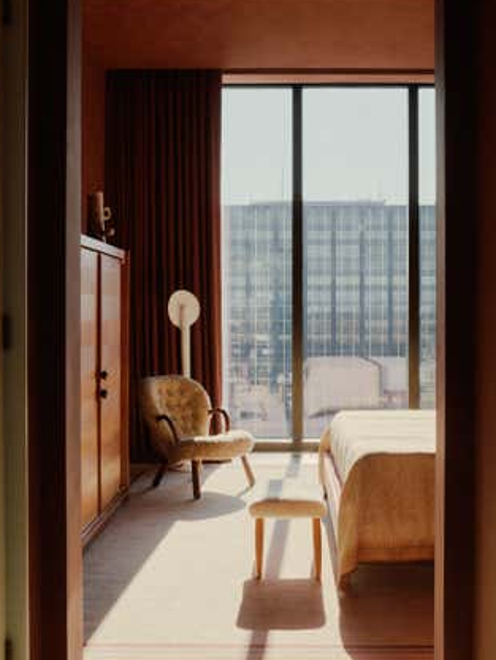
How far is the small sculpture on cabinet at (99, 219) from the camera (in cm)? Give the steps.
Endpoints: (101, 190), (102, 241)
Physical size ≈ 33.2 cm
Apparent size = √((102 − 101)² + (241 − 190)²) = 51 px
Focal length ≈ 670 px
Distance from the camera = focal length × physical size ÷ apparent size = 670 × 33.2 ÷ 51 = 436.2 cm
